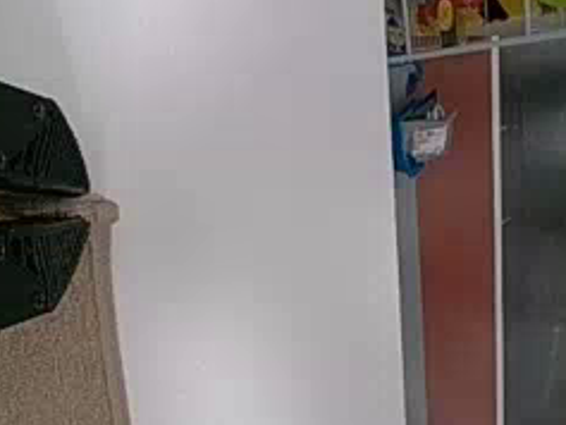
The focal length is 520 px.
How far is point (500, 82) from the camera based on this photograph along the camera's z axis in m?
2.77

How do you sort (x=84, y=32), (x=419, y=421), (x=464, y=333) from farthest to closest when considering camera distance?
(x=464, y=333) > (x=419, y=421) > (x=84, y=32)

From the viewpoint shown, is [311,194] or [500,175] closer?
[311,194]

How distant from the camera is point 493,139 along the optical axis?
109.43 inches

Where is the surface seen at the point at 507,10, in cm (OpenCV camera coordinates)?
(76.7, -69.2, 178.2)

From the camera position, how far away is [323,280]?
1.218 ft

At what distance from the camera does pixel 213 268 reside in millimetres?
298

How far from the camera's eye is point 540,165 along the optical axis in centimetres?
338.7

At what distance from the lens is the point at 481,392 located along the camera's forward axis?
2.98m

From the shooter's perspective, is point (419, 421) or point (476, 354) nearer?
point (419, 421)

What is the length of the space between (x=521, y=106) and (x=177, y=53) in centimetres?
317.2

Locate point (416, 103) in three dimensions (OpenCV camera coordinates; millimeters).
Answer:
(500, -409, 1953)

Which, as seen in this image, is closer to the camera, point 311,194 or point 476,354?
point 311,194

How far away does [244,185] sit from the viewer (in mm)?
309

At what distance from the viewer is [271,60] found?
0.32 m

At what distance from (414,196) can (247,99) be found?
2.03 metres

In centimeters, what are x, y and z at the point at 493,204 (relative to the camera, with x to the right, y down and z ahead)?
(113.8, -4.7, 284.7)

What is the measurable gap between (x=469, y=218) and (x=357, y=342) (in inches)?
95.99

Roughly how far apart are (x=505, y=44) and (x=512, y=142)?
2.03 meters

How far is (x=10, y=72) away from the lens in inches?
8.21

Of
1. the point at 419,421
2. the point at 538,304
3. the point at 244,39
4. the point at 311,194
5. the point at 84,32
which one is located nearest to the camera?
the point at 84,32

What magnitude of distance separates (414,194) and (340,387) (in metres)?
1.94

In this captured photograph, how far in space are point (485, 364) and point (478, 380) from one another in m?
0.11
